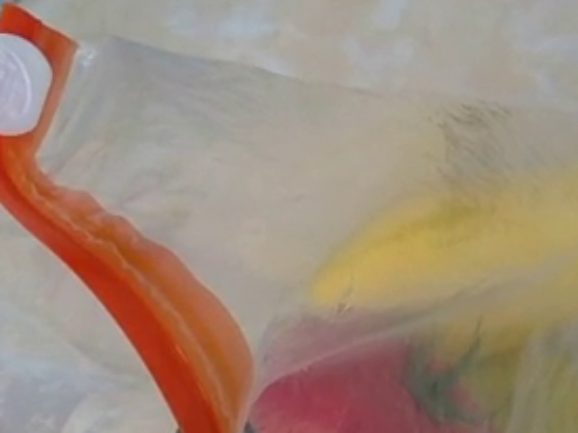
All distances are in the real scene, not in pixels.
Measured point to point, pixel column 503, row 21 and pixel column 283, row 95 are 9.4 cm apart.
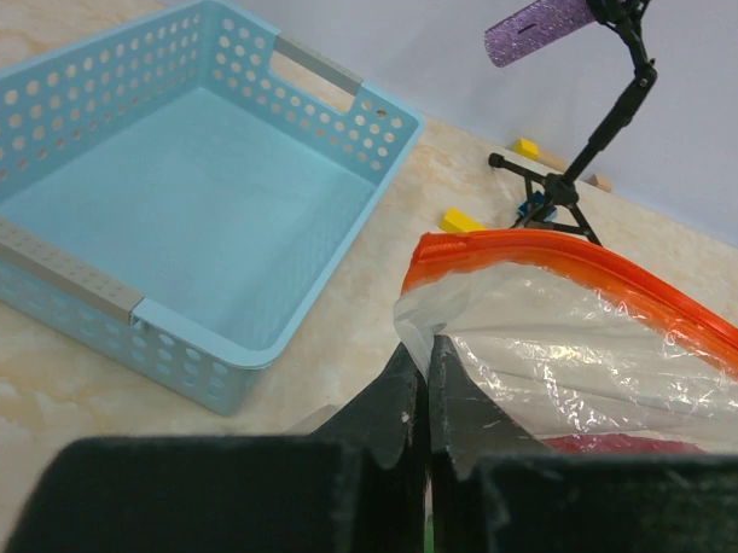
Measured point to point, pixel column 307, row 22 and pixel column 279, row 238 are 32.2 cm apart.
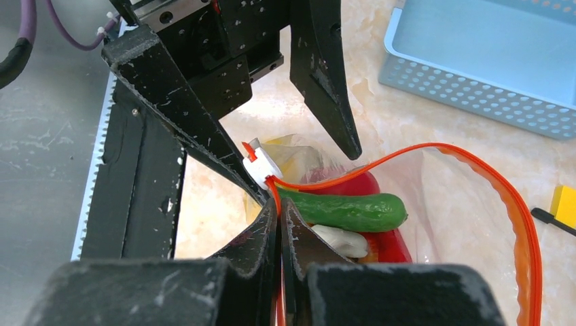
Measured point to point, pixel column 4, row 220 and pixel column 536, row 117 are 70.8 cm apart.
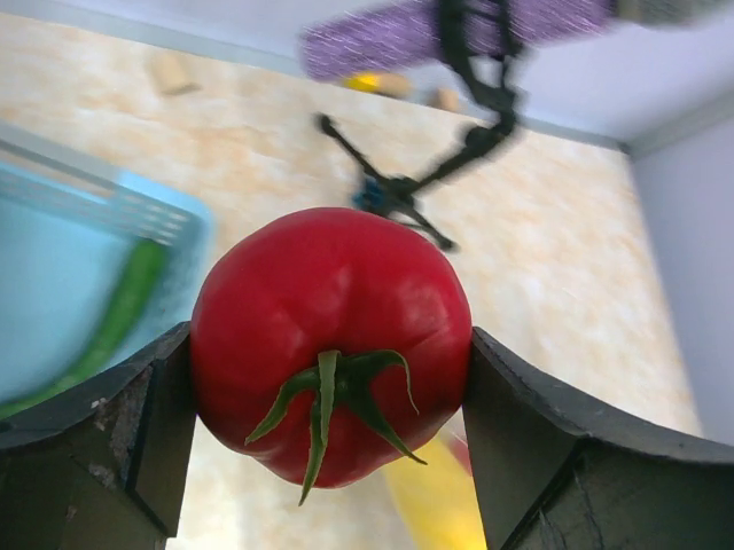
Measured point to point, pixel column 614, row 486 and pixel column 243, row 358 are 7.5 cm apart.
